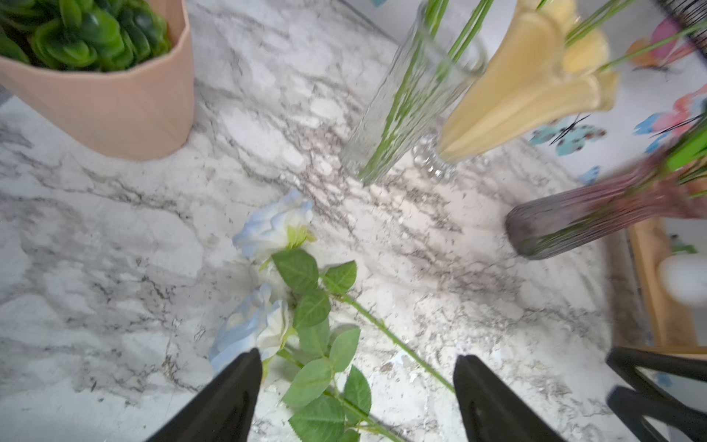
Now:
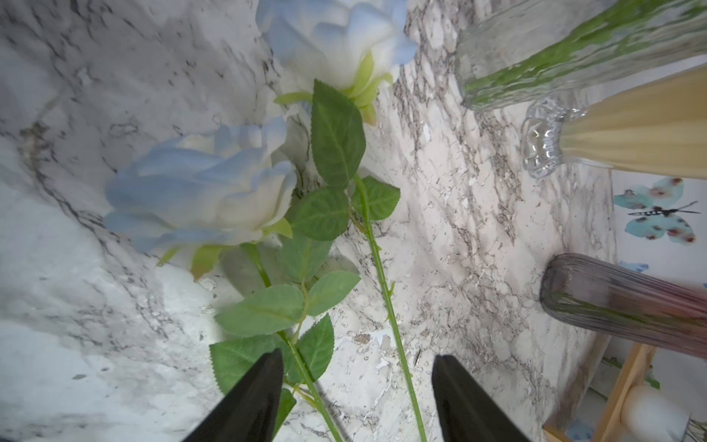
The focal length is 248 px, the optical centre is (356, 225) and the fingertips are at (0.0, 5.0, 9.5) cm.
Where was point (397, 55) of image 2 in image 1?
[301, 217]
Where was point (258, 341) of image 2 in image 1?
[314, 405]
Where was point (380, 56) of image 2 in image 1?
[295, 221]
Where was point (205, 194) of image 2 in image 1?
[250, 340]
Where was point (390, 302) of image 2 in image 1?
[390, 332]
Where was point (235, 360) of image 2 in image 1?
[306, 423]
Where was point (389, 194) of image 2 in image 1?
[348, 269]
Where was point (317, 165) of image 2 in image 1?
[293, 288]
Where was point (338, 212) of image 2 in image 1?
[320, 302]
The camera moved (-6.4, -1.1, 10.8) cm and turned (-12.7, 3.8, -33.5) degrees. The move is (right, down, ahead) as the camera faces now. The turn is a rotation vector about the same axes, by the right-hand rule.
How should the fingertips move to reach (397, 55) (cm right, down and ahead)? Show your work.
Match in image 1: (301, 217)
Lens distortion: small
With the camera's turn undone = (301, 217) rotated by (12.7, -3.8, 33.5) degrees = (312, 127)
Parallax in x = 312 - 397 = -85 px
Pixels from centre = 312 - 356 = -44 px
Depth = (focal length × move right - pixels from centre × move ahead) / parallax = (248 × (-6.4) - (-44) × 10.8) / (-85) = (-1587.2 - (-475.2)) / (-85) = -1112 / (-85) = 13.1 cm
Right of the camera ≈ 2.2 cm
Down from the camera ≈ -8.4 cm
From the fingertips = (right, down, depth) - fingertips = (2.2, -8.4, 13.1) - (0.0, 5.0, 9.5) = (2.2, -13.4, 3.6) cm
Between the fingers? no
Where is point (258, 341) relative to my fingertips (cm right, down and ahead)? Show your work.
Match in image 1: (314, 405)
Lens distortion: small, but non-square pixels can throw off triangulation
Depth ≈ 15.2 cm
Right of the camera ≈ -6.0 cm
Down from the camera ≈ 6.7 cm
From the fingertips = (right, down, depth) - fingertips = (-6.0, 6.7, 15.2) - (0.0, 5.0, 9.5) = (-6.0, 1.7, 5.7) cm
Between the fingers? no
